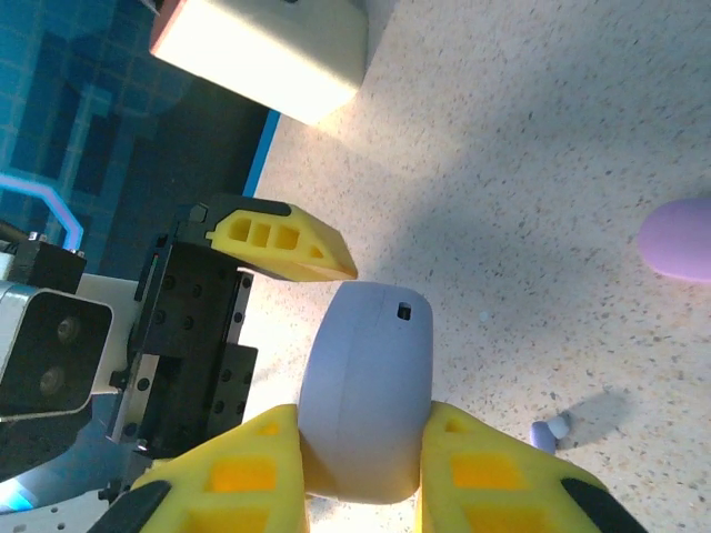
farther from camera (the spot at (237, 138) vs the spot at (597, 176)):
spot at (237, 138)
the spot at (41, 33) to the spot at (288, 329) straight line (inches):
18.6
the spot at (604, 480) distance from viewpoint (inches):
9.3
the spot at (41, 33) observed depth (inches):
20.8
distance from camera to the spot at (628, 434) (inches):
9.2
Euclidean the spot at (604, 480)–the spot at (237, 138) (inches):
26.0
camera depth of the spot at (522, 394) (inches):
11.1
